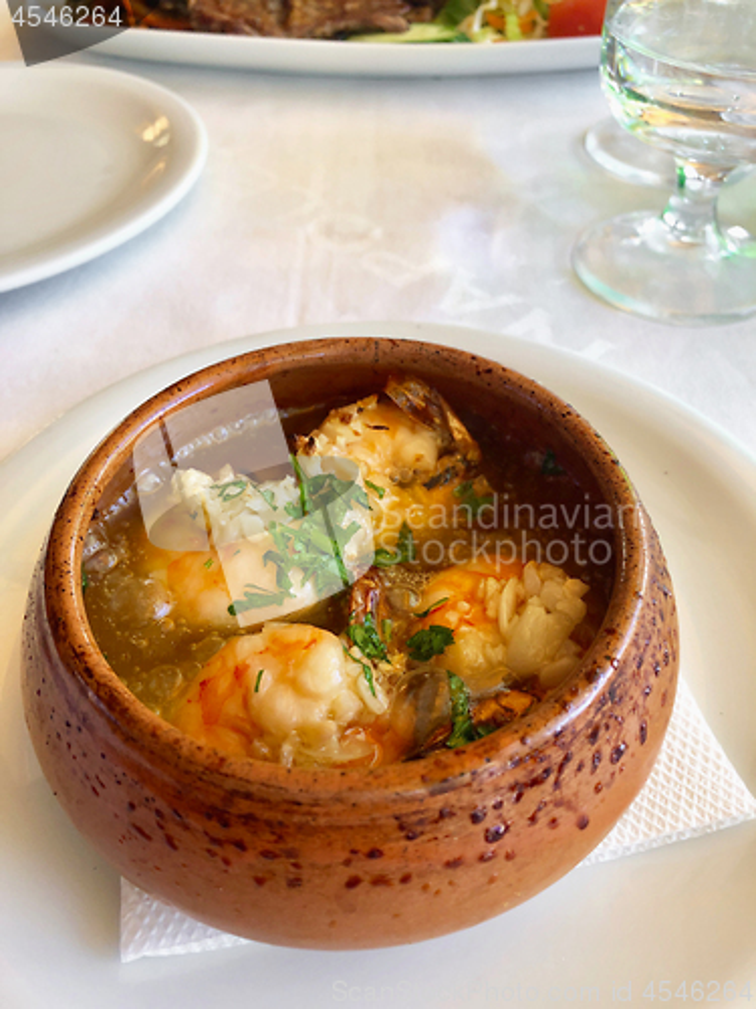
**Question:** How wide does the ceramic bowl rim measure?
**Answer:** 0.122 meters

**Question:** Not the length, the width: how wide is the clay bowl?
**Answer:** 0.132 meters

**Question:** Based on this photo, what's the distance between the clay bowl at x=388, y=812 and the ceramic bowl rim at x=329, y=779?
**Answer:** 0.013 meters

